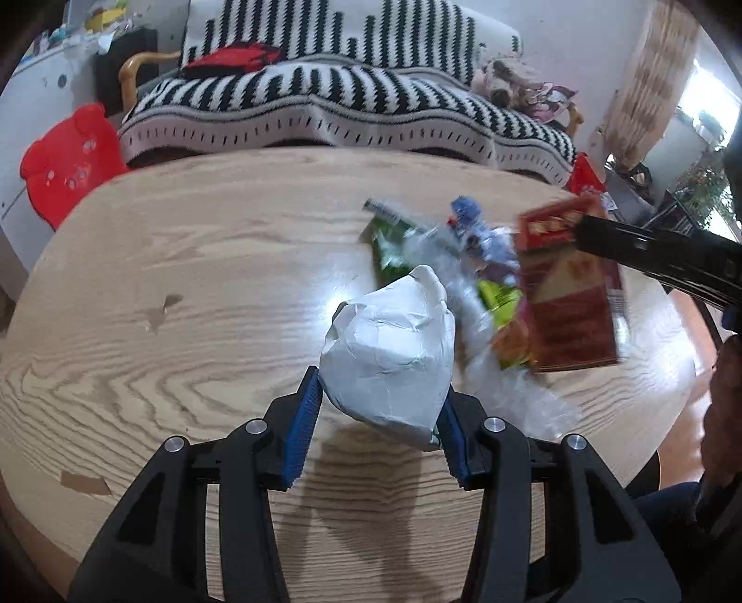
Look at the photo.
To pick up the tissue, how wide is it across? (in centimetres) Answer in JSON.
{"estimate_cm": 5.0}
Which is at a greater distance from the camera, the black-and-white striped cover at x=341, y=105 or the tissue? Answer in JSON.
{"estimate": "black-and-white striped cover"}
